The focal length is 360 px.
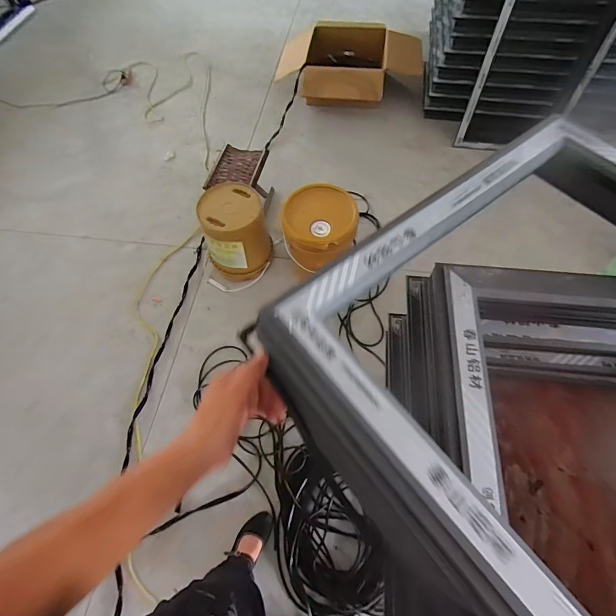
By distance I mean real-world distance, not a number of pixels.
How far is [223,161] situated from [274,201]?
1.160 ft

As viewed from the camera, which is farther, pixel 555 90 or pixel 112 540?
pixel 555 90

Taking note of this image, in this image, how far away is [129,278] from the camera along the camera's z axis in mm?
1737

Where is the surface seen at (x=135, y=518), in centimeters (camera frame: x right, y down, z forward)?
(-16.1, 19.7, 33.2)

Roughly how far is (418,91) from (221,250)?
1559mm

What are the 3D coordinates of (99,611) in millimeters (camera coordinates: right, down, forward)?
(-636, 925, 1083)

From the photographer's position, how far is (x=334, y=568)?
1160mm

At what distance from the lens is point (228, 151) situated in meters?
1.731

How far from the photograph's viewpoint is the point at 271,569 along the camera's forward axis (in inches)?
45.78

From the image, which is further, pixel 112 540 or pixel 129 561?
pixel 129 561

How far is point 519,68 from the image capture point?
5.991 ft

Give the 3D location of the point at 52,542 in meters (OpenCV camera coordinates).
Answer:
(-0.217, 0.199, 0.301)

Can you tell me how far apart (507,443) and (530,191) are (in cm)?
152.0

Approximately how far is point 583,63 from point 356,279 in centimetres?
216.3

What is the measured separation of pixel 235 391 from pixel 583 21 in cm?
225.8

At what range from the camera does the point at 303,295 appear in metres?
0.355

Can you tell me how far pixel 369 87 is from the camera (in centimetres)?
206.1

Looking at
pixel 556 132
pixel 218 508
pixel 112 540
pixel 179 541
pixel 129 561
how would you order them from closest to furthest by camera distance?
1. pixel 112 540
2. pixel 556 132
3. pixel 129 561
4. pixel 179 541
5. pixel 218 508

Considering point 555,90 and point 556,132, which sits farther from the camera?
point 555,90

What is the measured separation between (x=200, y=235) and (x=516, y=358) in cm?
155.1

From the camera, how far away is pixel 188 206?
1.955 m

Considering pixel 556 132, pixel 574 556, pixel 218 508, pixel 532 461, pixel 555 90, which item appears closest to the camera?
pixel 556 132

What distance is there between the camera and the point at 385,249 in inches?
14.91
